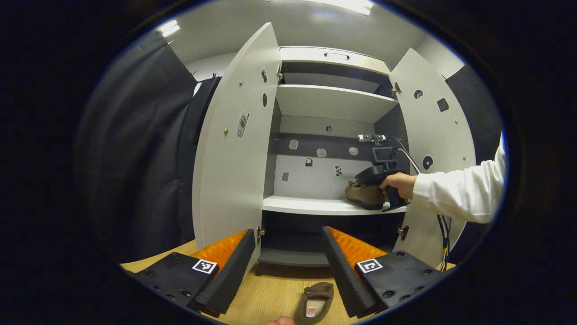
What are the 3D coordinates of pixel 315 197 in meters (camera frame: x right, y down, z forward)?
(0.136, 0.189, 0.691)

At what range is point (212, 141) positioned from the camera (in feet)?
0.52

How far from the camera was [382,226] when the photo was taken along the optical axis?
1.527ft

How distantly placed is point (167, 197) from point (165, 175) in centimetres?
16.4

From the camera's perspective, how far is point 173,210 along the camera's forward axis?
691mm

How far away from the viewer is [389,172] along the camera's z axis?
1.022 ft

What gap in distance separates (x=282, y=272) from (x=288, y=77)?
38.52 inches

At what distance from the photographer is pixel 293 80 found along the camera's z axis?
0.63 metres

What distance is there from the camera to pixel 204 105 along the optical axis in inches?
34.03

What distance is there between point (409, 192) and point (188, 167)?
3.667 feet

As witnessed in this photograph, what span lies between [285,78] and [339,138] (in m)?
0.45

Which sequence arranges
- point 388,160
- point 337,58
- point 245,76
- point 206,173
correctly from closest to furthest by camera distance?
point 206,173, point 245,76, point 388,160, point 337,58

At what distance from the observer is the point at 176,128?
71.6 cm

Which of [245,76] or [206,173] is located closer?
[206,173]

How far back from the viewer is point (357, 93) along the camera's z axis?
1.481 ft

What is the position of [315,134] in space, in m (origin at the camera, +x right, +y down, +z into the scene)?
(0.136, -0.167, 0.704)

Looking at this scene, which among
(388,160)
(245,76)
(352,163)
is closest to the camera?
(245,76)

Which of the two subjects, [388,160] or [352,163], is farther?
[352,163]

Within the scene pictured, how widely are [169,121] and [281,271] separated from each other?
3.541ft

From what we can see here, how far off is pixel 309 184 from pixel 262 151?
1.268 feet

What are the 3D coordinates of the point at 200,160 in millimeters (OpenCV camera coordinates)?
(-101, -4, 144)

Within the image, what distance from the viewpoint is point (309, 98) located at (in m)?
0.56

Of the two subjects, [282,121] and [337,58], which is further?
[282,121]
